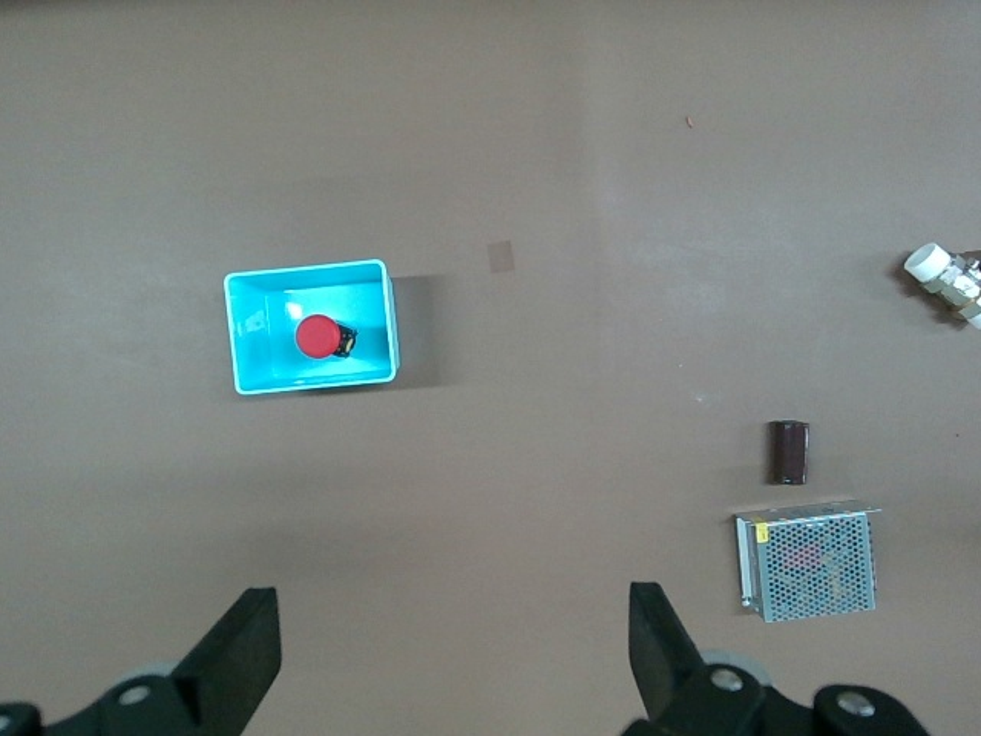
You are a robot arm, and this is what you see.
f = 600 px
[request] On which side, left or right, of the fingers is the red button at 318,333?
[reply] Left.
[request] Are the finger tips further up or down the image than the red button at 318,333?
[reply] Down.
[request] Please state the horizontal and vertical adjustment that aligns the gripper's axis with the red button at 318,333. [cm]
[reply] 14.6 centimeters left and 6.7 centimeters up.
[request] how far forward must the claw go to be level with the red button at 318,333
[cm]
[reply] ~36.5 centimeters.
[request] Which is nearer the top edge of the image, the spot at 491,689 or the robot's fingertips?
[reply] The robot's fingertips.
